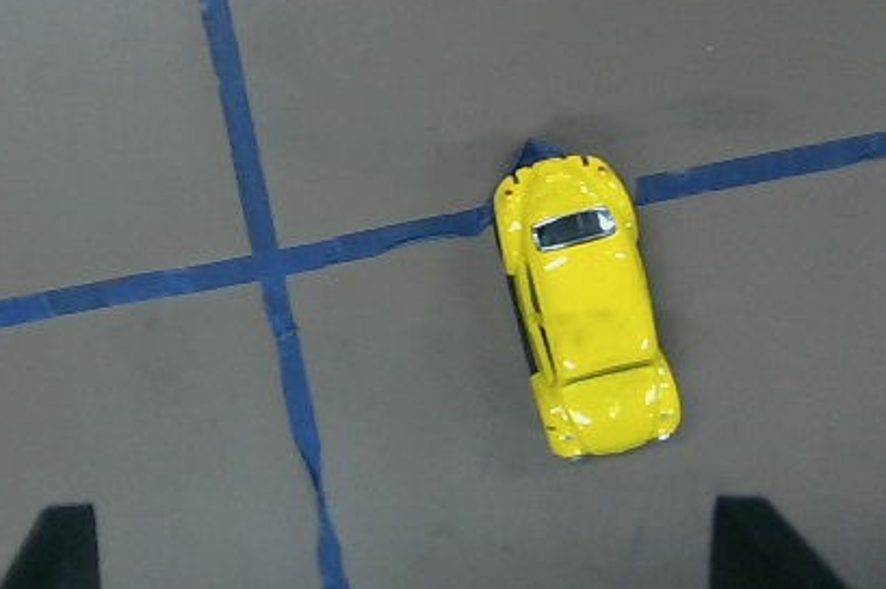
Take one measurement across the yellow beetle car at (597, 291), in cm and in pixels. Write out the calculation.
Real size ≈ 4.5 cm
Opposite edges: (515, 312), (646, 280)
Size in the image = √((646 - 515)² + (312 - 280)²) = 135 px
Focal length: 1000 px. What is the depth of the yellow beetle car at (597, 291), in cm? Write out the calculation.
Depth = focal length × real size / size in the image = 1000 × 4.5 / 135 = 33.3 cm
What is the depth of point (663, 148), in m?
0.357
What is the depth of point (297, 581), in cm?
38.4
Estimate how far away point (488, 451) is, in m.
0.375
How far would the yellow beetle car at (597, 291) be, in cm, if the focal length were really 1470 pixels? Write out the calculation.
Depth = focal length × real size / size in the image = 1470 × 4.5 / 135 = 49.0 cm
